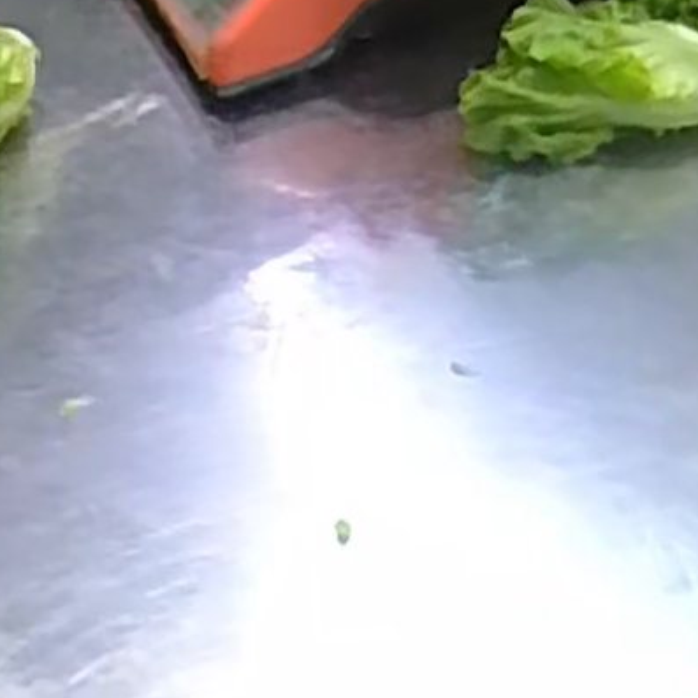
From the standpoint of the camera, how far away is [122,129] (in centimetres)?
80.4

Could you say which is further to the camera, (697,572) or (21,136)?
(21,136)

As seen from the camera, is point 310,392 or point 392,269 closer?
point 310,392

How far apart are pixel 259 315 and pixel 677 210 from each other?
247 mm

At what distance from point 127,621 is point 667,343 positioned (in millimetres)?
275

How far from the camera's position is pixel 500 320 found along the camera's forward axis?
2.189ft

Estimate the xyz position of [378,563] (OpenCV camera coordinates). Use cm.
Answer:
(1.2, 8.6, 56.6)

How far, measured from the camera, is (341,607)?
0.55 metres

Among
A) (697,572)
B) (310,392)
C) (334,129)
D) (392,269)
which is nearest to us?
(697,572)

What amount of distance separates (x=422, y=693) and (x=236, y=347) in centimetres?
20.2

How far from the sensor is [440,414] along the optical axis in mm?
622

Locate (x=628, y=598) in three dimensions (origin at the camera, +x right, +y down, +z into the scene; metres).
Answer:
(0.108, 0.096, 0.545)

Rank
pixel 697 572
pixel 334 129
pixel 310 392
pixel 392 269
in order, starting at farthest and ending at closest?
1. pixel 334 129
2. pixel 392 269
3. pixel 310 392
4. pixel 697 572

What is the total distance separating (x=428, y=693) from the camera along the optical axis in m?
0.53

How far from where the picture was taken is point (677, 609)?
540 millimetres

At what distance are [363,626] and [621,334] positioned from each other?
196 millimetres

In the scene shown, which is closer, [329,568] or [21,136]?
[329,568]

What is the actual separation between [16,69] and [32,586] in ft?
1.11

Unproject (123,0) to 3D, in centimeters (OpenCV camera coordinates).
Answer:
(-15.6, -24.1, 92.4)

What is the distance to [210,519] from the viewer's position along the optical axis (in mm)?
584

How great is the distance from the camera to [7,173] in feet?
2.59

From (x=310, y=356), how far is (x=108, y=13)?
388mm

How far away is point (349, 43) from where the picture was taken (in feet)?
2.73
